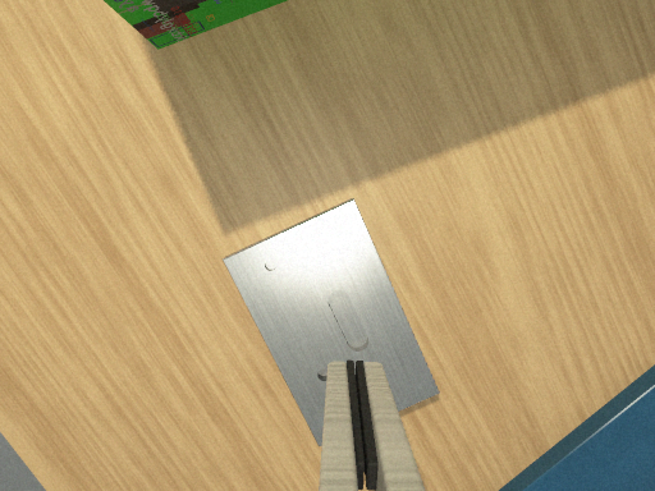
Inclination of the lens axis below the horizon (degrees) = 81 degrees
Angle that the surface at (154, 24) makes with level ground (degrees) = 90 degrees
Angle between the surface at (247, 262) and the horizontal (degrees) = 0 degrees
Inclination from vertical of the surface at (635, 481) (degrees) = 90 degrees
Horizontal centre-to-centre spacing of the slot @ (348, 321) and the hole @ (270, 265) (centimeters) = 4 centimetres
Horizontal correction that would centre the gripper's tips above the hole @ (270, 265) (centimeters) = 4 centimetres
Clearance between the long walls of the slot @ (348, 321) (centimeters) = 1 centimetre
